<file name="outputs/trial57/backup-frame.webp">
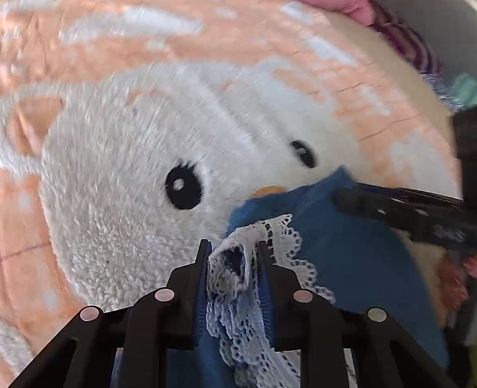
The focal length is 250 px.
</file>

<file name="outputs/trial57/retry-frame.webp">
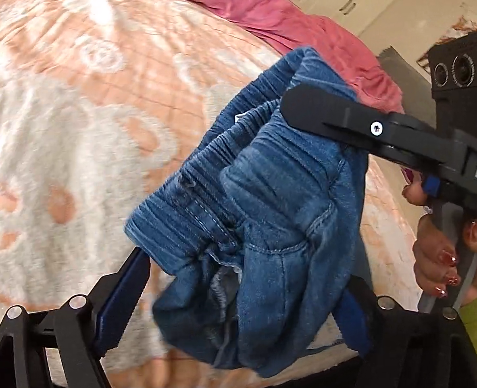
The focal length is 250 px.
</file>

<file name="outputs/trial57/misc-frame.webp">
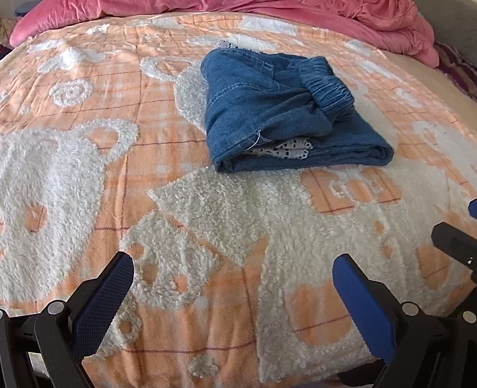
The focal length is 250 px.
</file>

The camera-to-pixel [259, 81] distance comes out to 195 mm.
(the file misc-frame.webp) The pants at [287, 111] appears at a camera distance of 174 mm.
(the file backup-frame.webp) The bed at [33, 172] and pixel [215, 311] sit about 136 mm from each other.
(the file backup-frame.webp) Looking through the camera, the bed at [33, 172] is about 115 mm away.
